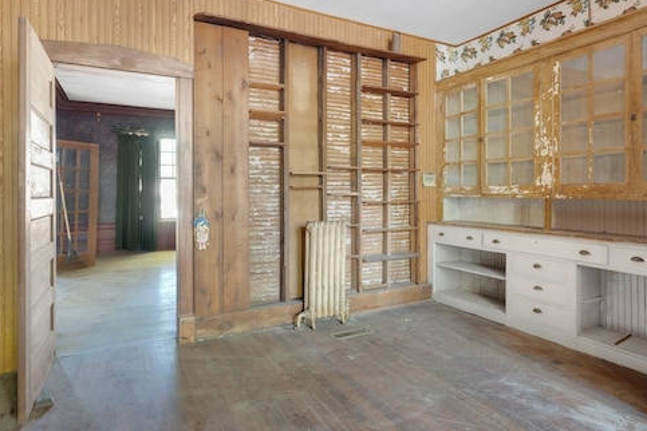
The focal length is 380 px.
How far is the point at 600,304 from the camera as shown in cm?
322

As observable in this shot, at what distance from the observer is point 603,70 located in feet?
9.96

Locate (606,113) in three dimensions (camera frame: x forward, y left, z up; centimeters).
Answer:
(303, -217, 79)

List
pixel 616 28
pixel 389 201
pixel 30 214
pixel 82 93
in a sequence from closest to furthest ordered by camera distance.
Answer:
pixel 30 214 → pixel 616 28 → pixel 389 201 → pixel 82 93

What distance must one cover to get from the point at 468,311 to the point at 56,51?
4099 millimetres

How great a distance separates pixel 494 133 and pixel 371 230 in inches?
61.0

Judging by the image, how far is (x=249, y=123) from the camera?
10.9 ft

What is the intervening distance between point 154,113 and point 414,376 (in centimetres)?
692

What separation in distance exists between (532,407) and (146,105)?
7325 mm

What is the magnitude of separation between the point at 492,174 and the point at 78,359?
155 inches

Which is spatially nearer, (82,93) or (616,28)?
(616,28)

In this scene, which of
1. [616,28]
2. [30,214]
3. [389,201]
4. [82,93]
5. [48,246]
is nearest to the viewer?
[30,214]

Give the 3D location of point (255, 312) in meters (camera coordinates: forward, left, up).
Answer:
(3.28, 0.59, -0.83)

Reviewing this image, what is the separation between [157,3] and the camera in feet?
9.29

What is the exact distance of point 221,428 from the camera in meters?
1.96

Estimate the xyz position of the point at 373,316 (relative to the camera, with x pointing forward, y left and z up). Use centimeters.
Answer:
(375, -47, -97)

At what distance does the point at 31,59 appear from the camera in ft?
6.39

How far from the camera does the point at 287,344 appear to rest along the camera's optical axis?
9.97 feet

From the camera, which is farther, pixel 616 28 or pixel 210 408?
pixel 616 28

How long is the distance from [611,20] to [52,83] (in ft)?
13.4

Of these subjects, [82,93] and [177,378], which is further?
[82,93]

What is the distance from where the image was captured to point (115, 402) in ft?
7.14

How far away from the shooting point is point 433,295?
4.24 m
